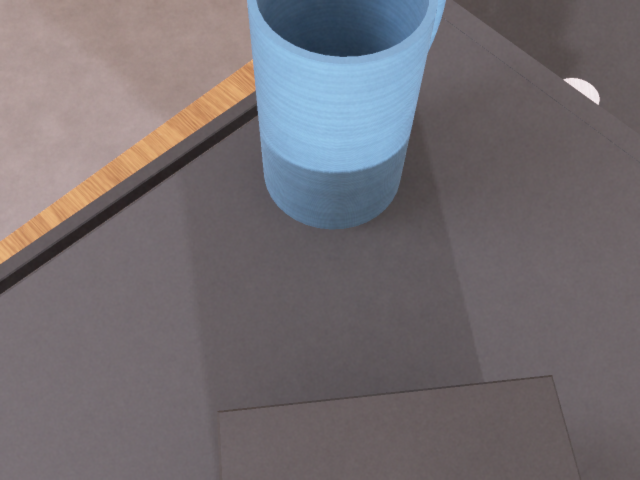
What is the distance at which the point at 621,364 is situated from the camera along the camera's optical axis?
28.7 cm

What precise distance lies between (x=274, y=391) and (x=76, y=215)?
285 mm

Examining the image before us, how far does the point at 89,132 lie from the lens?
62.52 inches

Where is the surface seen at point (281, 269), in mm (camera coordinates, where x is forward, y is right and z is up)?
(306, -17, -13)

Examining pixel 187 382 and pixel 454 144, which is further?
pixel 454 144

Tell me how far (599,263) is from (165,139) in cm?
50.7

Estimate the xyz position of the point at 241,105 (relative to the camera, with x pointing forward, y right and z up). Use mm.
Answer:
(554, -63, 107)

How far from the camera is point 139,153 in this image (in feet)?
2.31

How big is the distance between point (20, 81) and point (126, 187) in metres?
1.32

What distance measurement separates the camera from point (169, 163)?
527mm

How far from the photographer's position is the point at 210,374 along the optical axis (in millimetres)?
282

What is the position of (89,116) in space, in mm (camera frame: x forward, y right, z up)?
(1610, -534, 286)

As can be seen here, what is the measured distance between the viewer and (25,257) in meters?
0.49

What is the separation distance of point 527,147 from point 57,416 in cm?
24.4

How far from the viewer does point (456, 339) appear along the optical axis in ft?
0.96

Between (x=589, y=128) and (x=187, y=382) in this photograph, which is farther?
(x=589, y=128)

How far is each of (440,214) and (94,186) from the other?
0.46 meters

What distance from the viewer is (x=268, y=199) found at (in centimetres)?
32.2

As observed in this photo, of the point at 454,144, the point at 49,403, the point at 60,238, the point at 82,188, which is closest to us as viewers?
the point at 49,403

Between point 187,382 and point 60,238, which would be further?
point 60,238

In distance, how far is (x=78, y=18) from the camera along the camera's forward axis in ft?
5.76

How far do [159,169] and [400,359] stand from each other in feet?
0.99

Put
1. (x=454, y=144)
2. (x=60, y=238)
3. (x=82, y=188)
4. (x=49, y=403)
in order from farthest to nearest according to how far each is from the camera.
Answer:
(x=82, y=188), (x=60, y=238), (x=454, y=144), (x=49, y=403)
